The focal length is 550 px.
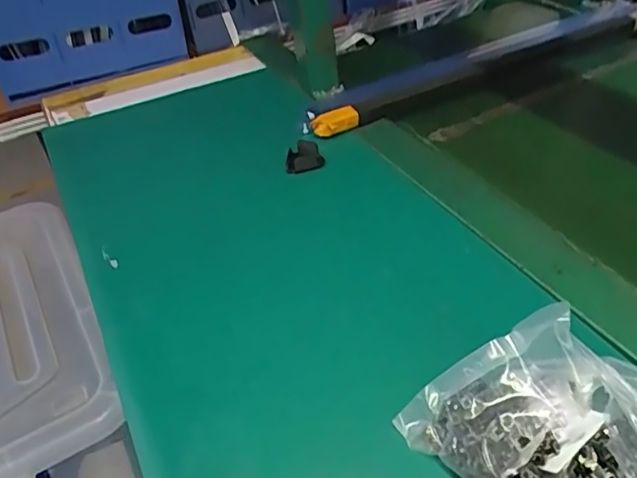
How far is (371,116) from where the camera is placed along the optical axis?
0.620 m

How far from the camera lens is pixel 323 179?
1.893ft

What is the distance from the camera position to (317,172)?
57.3 cm

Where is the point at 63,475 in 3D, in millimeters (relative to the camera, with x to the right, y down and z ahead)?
(-421, 389, 914)

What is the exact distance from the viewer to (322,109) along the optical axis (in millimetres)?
643

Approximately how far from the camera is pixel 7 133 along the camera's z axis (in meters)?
0.776

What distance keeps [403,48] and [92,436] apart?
2.519 feet

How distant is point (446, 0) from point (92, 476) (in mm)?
1032

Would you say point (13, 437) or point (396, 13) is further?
point (396, 13)

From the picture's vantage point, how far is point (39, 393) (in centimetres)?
82.5

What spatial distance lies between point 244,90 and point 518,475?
660mm

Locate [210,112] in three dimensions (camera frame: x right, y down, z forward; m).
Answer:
(-0.160, -0.187, 0.819)

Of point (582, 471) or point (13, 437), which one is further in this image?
point (13, 437)

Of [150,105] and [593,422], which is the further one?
[150,105]

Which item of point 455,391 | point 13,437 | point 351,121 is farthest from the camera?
point 13,437

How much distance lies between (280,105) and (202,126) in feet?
0.493

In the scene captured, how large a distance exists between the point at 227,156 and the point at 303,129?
1.142 feet

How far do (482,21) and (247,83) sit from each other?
44.3 cm

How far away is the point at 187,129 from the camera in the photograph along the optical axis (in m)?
0.818

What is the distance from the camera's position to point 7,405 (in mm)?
821

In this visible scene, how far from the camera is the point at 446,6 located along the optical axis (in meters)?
1.011

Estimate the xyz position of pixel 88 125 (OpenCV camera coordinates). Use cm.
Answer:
(-29.3, -14.4, 70.7)

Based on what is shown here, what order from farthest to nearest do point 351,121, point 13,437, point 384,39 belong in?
point 384,39 → point 13,437 → point 351,121
